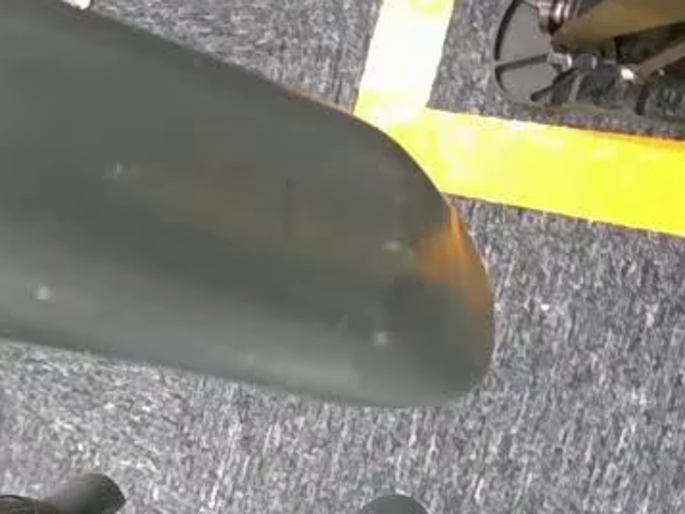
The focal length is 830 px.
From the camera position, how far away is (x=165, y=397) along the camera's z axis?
67.7cm

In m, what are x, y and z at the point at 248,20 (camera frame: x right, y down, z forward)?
(-0.078, -0.191, 0.681)

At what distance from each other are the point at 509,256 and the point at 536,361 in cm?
7.1

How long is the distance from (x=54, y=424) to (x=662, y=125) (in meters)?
0.545

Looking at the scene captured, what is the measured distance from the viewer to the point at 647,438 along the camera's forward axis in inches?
20.34

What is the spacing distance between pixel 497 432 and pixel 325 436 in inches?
4.98

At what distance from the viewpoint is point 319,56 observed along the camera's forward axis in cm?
64.8

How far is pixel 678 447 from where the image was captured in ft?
1.672

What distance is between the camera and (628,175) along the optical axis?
1.777 ft

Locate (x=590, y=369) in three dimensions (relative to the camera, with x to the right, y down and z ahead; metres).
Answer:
(0.150, 0.070, 0.536)

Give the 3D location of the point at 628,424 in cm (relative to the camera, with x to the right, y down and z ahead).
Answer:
(16.9, 10.2, 52.2)

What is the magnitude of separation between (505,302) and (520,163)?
0.091 metres

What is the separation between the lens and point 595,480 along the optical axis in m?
0.526

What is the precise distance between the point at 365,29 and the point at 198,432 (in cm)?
33.7

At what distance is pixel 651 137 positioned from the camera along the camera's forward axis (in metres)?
0.538

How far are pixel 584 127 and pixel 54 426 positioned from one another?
1.664 ft

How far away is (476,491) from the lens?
556mm

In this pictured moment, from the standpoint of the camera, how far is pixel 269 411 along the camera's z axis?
63.2 cm
